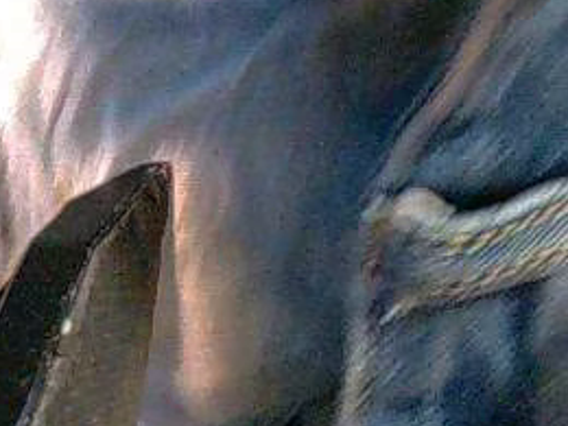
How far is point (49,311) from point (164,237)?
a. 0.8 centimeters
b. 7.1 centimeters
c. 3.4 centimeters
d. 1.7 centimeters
c. 3.4 centimeters
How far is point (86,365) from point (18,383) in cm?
0.9 centimeters.
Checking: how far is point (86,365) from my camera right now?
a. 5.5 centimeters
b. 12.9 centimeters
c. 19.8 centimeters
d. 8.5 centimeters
d. 8.5 centimeters
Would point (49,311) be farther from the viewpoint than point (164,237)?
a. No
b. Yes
a. No
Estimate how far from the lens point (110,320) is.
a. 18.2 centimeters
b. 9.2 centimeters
b. 9.2 centimeters
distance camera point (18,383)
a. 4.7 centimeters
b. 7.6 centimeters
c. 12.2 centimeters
b. 7.6 centimeters
